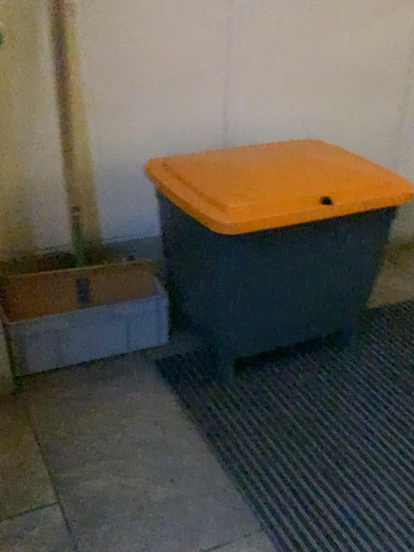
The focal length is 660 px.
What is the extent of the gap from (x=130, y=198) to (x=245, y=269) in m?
0.79

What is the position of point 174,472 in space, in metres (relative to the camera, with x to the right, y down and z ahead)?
(-0.10, 0.60, 1.99)

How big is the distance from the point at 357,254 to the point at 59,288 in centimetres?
109

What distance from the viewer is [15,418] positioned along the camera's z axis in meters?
2.19

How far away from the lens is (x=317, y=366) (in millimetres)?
2500

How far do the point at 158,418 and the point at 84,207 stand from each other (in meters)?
0.82

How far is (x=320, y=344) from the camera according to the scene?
258 cm

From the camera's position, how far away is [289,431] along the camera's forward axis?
217cm

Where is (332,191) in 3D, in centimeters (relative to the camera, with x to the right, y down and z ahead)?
(41, -27, 217)

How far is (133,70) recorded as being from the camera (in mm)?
2480

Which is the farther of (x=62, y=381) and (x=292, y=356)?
(x=292, y=356)

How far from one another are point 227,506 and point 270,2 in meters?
1.86

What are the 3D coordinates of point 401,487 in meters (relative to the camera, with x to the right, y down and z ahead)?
(0.59, 0.64, 1.95)

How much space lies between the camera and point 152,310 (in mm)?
2527

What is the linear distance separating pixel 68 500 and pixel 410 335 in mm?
1552

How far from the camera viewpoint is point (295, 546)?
1741 mm

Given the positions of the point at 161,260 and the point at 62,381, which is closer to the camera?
the point at 62,381

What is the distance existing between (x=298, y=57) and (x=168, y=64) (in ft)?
1.86

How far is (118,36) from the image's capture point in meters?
2.40

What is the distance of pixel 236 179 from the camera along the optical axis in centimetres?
221
